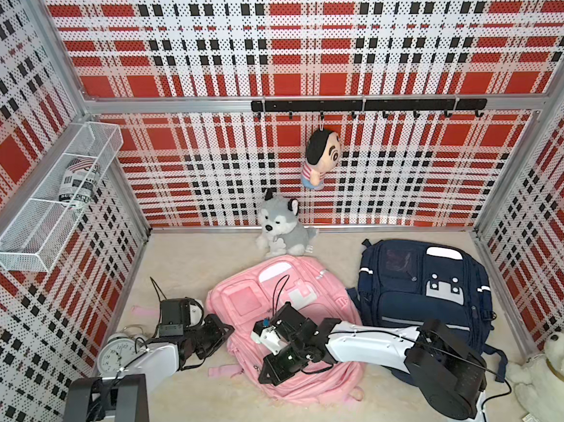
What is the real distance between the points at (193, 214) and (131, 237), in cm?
22.1
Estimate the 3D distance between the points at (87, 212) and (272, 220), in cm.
50.8
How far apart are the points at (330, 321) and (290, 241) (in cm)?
43.3
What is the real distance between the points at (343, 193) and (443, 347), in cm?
74.5
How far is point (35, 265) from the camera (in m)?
0.64
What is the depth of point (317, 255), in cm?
115.8
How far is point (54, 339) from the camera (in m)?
0.82
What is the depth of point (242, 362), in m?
0.88
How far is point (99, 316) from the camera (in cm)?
100.5
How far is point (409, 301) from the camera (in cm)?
100.6
